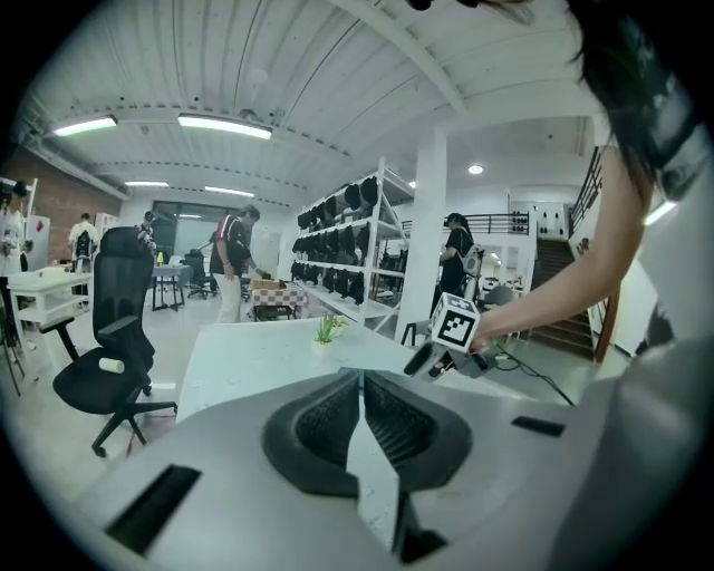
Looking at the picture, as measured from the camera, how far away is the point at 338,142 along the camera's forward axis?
2128mm

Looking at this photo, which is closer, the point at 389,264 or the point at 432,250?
the point at 432,250

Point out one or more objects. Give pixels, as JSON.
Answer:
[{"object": "standing person", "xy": [234, 262]}]

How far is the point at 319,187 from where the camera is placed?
3820 millimetres

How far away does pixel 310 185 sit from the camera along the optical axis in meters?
3.699

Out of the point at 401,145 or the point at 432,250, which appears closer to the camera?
the point at 432,250

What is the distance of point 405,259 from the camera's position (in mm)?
1680

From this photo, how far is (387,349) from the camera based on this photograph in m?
0.554

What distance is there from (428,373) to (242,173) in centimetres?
473.3

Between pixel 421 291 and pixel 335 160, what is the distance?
2455 millimetres

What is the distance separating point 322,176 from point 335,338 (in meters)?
3.788

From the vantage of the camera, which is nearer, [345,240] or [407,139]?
[345,240]

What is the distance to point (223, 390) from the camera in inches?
9.81

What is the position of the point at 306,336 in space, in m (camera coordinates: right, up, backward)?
(-0.187, -0.180, -0.575)

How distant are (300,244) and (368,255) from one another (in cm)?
160.5

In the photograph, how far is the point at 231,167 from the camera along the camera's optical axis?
2.675 metres

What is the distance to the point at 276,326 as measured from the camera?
609 mm

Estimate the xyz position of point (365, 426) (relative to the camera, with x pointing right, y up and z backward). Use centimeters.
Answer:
(1.2, -24.5, -24.2)
